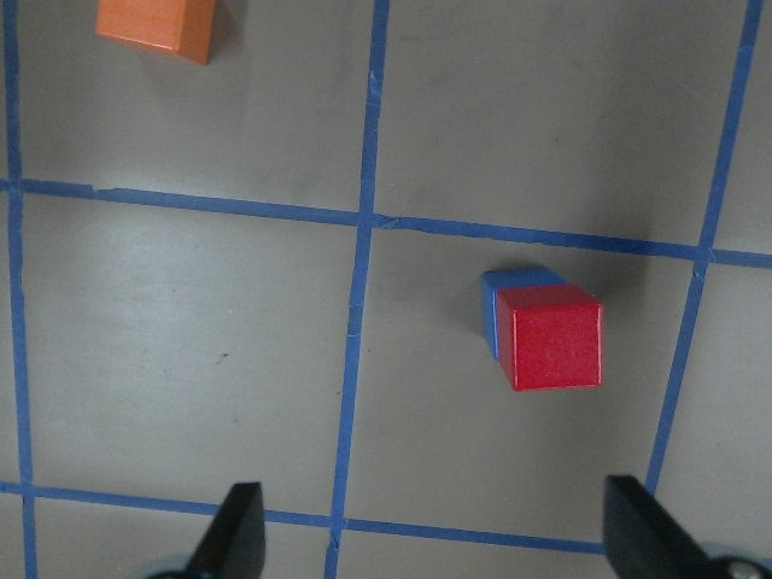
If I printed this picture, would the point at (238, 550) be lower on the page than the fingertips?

Yes

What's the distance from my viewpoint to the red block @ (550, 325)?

0.304 m

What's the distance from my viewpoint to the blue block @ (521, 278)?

0.373 m

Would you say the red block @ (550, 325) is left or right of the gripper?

Right

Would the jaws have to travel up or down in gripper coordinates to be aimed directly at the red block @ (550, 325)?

Up

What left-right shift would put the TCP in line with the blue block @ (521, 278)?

Right by 0.076 m

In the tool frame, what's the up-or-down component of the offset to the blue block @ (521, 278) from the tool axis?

Up by 0.041 m

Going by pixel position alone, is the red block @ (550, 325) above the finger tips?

Yes

